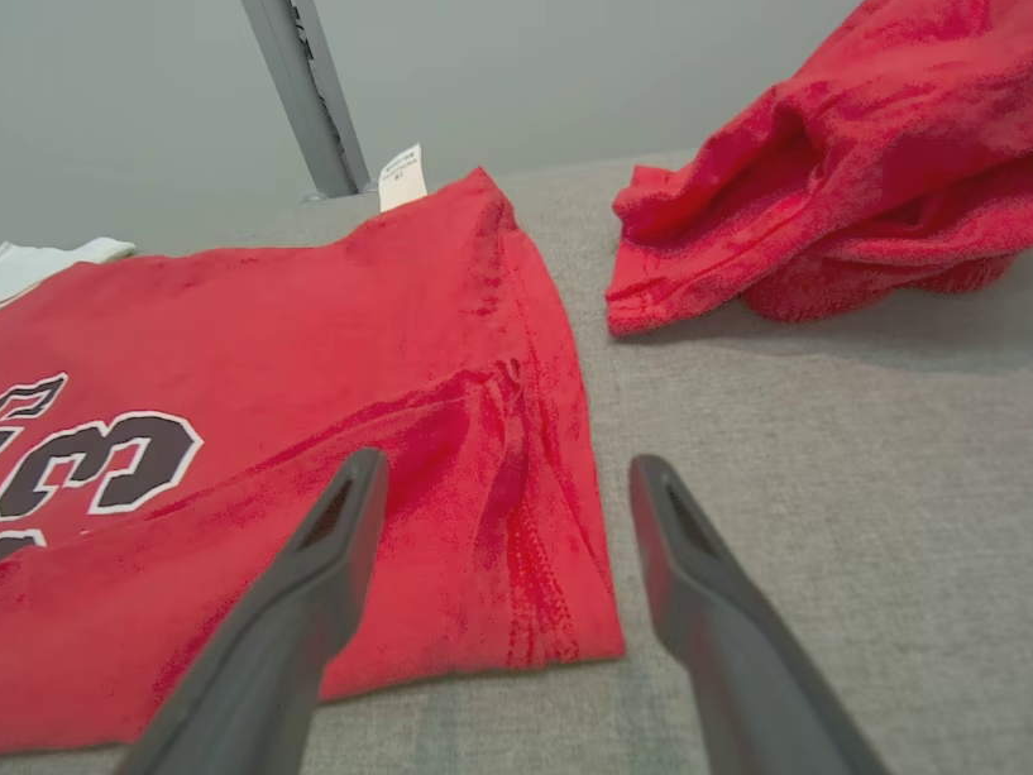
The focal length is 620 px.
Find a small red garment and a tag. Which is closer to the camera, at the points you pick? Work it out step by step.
Small red garment: pixel (981, 108), depth ≈ 15.1 cm
Tag: pixel (402, 186), depth ≈ 29.7 cm
Compare the depths: 15.1 < 29.7
Answer: small red garment
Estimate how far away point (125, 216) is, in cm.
72.2
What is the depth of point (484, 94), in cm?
61.4
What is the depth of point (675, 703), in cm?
14.4
